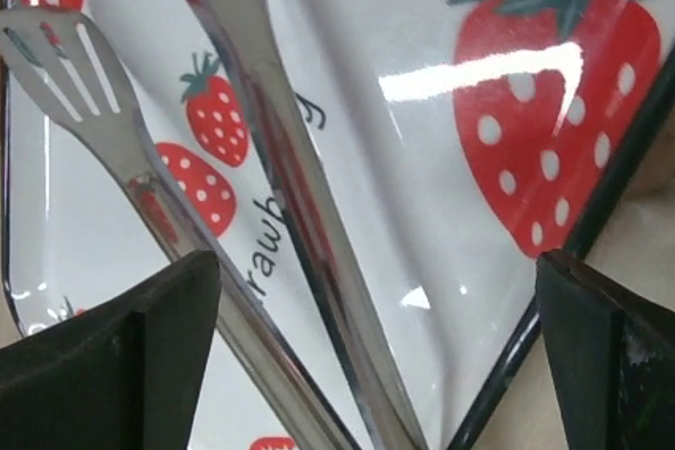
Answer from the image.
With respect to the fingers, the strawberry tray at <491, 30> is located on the right.
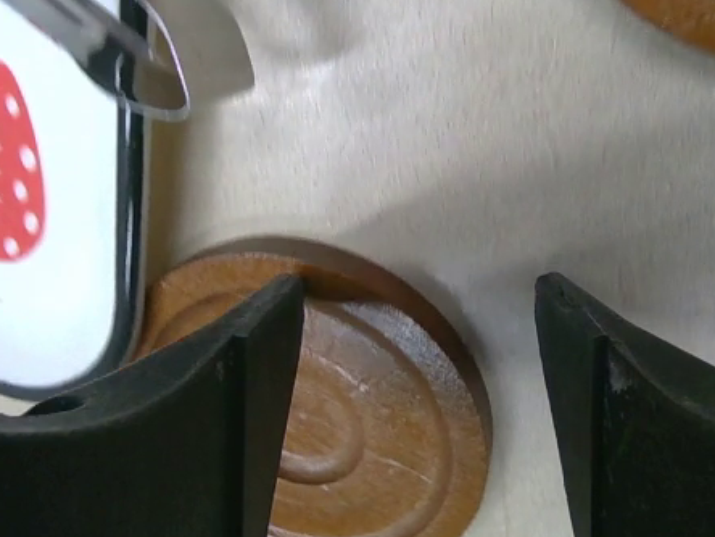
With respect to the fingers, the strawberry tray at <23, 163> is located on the left.
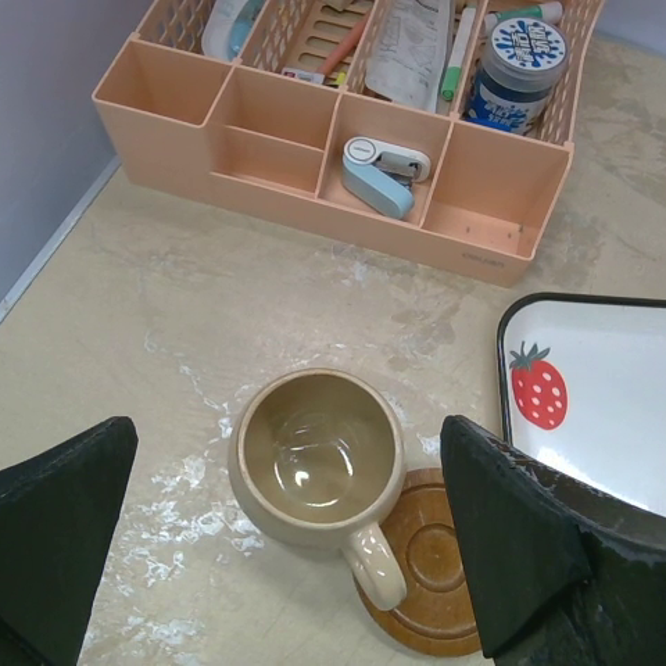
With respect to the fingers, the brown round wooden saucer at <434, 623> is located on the right.
